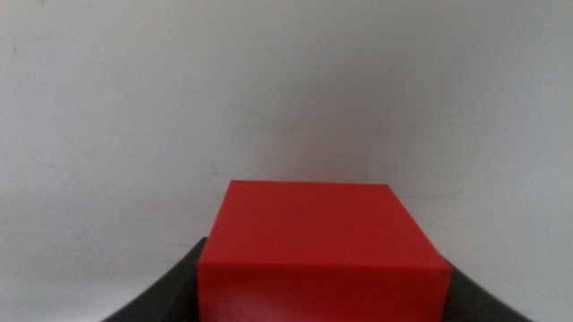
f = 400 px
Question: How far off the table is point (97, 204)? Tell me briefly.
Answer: It's 0.0 cm up.

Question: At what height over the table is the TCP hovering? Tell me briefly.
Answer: I'd estimate 3.3 cm.

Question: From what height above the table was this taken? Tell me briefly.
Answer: It's 14.2 cm up.

